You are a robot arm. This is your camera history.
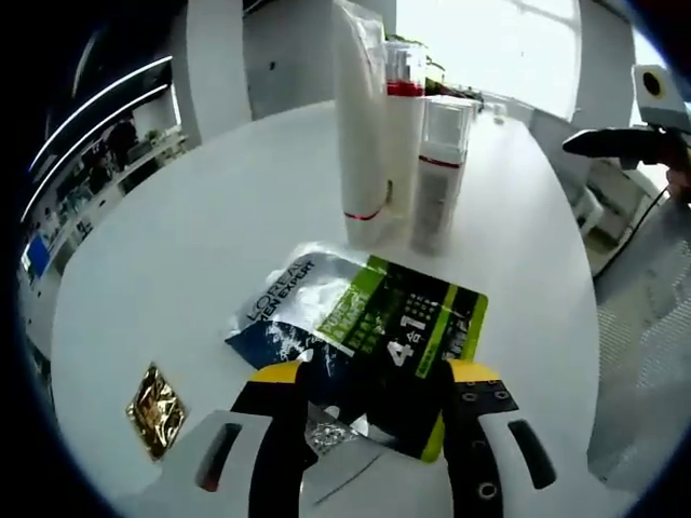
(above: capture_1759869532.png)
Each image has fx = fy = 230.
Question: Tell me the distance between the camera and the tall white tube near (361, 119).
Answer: Approximately 11.3 cm.

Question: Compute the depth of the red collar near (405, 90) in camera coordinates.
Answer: Its depth is about 13.1 cm.

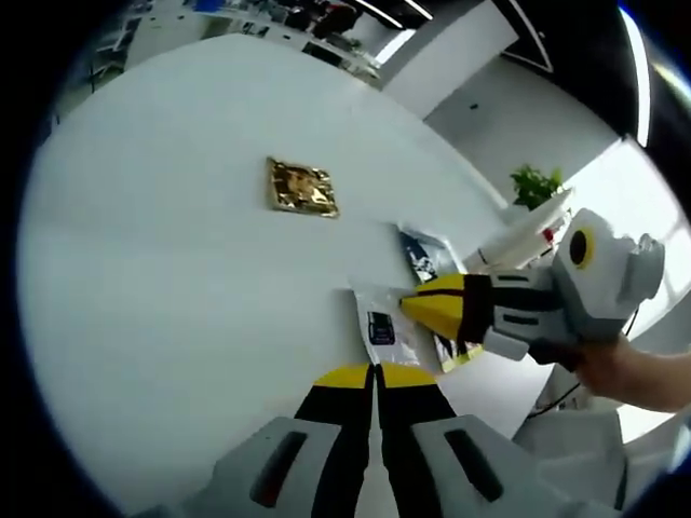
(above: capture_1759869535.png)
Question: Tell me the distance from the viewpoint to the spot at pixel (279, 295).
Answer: Close to 12.2 cm.

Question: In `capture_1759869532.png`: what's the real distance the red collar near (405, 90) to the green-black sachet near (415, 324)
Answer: It's about 16.8 cm.

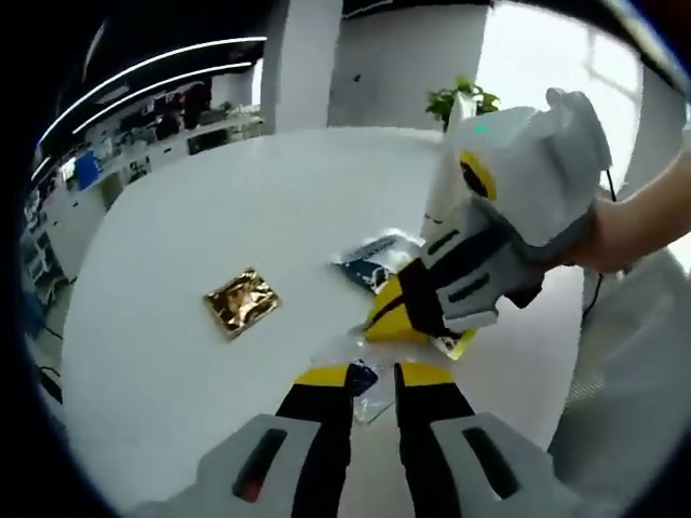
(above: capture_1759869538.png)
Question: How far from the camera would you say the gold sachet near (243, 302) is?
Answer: Depth: 18.5 cm.

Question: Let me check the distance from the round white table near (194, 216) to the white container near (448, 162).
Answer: approx 37.9 cm

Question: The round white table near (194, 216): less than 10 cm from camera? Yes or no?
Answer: No

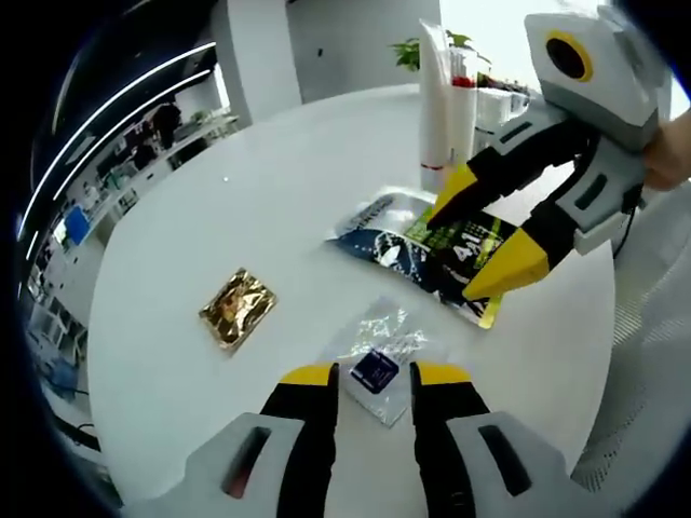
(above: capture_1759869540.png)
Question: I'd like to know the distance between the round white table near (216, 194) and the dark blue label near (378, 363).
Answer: That's roughly 37.9 cm.

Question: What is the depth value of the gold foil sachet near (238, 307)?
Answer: Maybe 16.6 cm.

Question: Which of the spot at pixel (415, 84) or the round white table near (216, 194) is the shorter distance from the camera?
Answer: The closer one is the round white table near (216, 194).

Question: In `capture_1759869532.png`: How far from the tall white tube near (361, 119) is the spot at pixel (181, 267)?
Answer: Around 22.3 cm.

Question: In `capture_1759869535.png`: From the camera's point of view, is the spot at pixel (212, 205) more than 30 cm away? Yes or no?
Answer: No

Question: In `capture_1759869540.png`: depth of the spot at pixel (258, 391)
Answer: It's 12.2 cm away.

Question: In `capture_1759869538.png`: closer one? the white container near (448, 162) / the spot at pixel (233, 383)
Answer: Pretty sure it's the spot at pixel (233, 383).

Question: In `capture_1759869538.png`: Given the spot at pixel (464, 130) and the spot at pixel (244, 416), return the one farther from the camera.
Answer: The spot at pixel (244, 416).

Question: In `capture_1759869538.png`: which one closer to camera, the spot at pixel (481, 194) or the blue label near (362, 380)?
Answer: The spot at pixel (481, 194) sits closer.

